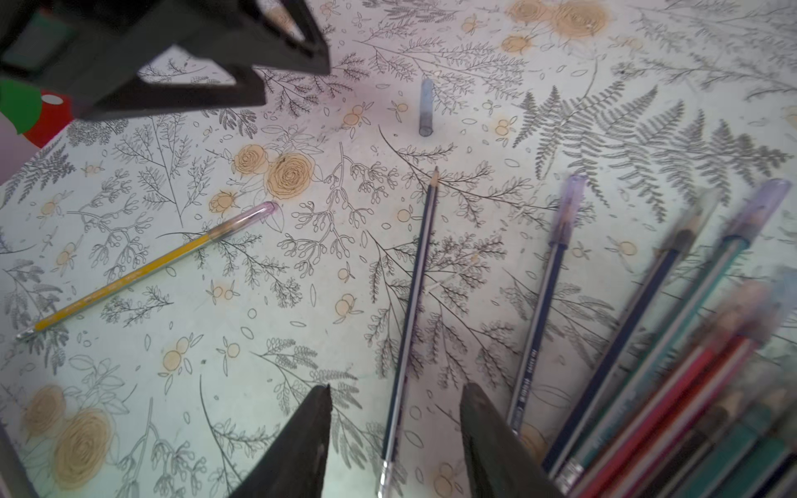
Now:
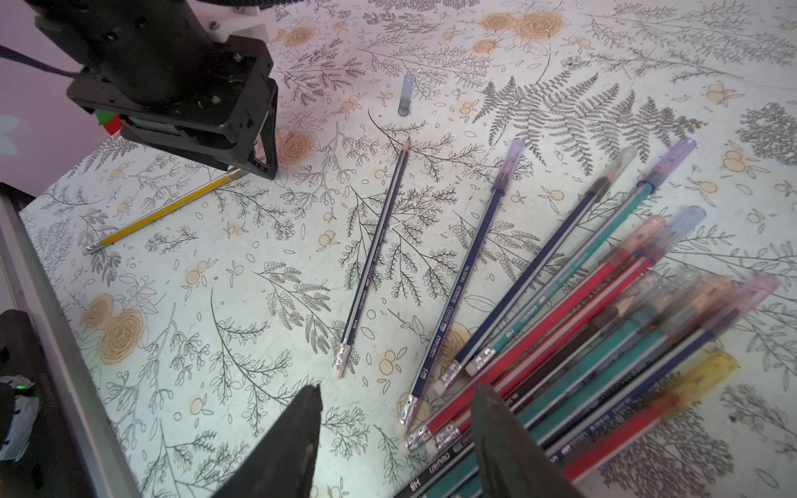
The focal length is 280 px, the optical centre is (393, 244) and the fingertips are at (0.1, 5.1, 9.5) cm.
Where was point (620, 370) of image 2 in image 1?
[743, 496]
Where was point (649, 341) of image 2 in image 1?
[769, 454]
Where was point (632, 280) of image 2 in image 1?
[739, 369]
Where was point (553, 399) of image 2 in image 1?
out of view
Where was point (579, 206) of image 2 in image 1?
[662, 266]
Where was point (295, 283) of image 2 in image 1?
[311, 369]
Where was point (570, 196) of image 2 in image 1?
[643, 249]
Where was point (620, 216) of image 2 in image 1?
[713, 281]
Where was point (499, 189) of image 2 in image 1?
[562, 243]
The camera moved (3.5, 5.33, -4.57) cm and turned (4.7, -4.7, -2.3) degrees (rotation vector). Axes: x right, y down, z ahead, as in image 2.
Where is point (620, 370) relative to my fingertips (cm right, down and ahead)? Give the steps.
In image 1: (743, 496)
Lens distortion: small
With the camera's turn undone = (743, 496) rotated by (-4.7, 4.7, 2.3) degrees = (834, 596)
Disparity in y = 596 - 370 = 226 px
Pixels from centre = 596 - 244 = 352 px
Depth = (focal length × move down - pixels from centre × move ahead) / disparity = (280 × 5.33 - 352 × (-4.57)) / 226 = (1492.4 - (-1608.64)) / 226 = 3101.04 / 226 = 13.7 cm
Right of the camera ≈ 11.1 cm
Down from the camera ≈ 5.8 cm
From the fingertips = (right, down, depth) - fingertips = (11.1, 5.8, 13.7) - (0.1, 5.1, 9.5) = (11.0, 0.7, 4.2) cm
Between the fingers? no
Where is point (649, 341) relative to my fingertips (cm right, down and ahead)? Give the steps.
In image 1: (769, 454)
Lens distortion: small
With the camera's turn undone = (769, 454) rotated by (-4.7, 4.7, 2.3) degrees = (865, 544)
Disparity in x = 865 - 649 = 216 px
Pixels from centre = 865 - 393 = 472 px
Depth = (focal length × move right - pixels from centre × move ahead) / disparity = (280 × 3.5 - 472 × (-4.57)) / 216 = (980 - (-2157.04)) / 216 = 3137.04 / 216 = 14.5 cm
Right of the camera ≈ 13.3 cm
Down from the camera ≈ 4.7 cm
From the fingertips = (right, down, depth) - fingertips = (13.3, 4.7, 14.5) - (0.1, 5.1, 9.5) = (13.2, -0.4, 5.0) cm
Between the fingers? no
